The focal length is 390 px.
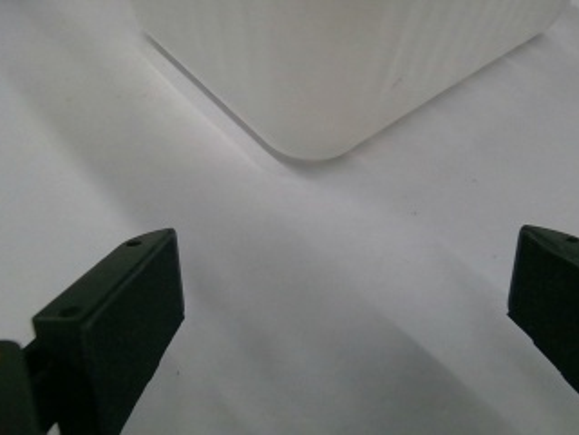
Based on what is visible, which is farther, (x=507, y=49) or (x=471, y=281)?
(x=507, y=49)

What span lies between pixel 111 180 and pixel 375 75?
9.7 cm

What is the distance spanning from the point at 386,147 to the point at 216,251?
0.084 meters

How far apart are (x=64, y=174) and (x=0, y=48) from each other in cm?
8.3

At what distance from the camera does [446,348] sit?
116 millimetres

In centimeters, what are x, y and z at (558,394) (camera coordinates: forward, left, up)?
(11.1, -8.0, -5.2)

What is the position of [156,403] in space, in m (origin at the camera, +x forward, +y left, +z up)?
(0.101, 0.034, -0.047)

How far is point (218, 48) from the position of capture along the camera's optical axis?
13.4 cm

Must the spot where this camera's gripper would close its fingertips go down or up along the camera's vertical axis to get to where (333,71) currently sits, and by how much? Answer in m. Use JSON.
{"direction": "up", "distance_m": 0.050}

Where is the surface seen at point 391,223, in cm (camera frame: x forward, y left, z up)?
(14.2, -3.8, -0.2)

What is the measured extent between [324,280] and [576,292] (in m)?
0.070

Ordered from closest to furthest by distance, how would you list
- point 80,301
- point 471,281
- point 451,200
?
point 80,301, point 471,281, point 451,200

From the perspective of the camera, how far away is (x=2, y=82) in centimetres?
16.4

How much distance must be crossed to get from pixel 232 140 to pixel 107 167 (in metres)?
0.046

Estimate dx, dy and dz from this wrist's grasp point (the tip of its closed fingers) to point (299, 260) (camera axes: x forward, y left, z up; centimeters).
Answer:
(1.8, 1.2, -0.5)

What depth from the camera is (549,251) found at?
79mm

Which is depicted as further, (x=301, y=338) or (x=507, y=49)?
(x=507, y=49)

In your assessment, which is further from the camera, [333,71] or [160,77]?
[160,77]

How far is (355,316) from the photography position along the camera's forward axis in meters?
0.120

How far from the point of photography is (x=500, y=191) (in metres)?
0.156

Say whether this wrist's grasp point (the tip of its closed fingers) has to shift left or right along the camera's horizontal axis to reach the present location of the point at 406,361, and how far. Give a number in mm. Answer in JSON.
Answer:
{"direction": "right", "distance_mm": 19}

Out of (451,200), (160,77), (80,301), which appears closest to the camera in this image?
(80,301)

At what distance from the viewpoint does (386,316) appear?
12.1cm

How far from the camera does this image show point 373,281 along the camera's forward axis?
0.418ft

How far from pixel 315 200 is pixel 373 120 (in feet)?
0.122

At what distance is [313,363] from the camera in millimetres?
111

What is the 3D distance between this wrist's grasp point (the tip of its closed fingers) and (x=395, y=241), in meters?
0.034
